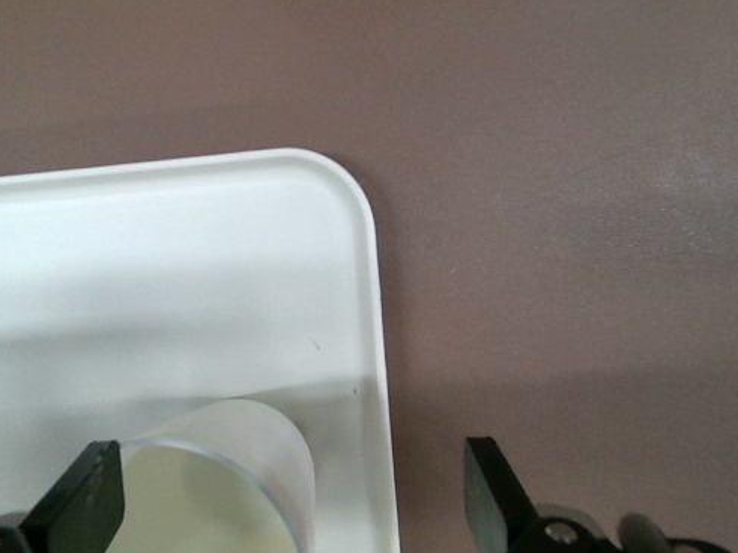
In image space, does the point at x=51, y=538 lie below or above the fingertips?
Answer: below
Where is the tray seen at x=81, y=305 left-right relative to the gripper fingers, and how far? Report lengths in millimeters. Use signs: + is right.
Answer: -89
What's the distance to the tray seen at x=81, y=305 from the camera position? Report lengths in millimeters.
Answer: 235
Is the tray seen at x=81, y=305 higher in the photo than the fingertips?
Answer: yes
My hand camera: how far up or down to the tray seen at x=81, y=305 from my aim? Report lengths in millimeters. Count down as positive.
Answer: -23
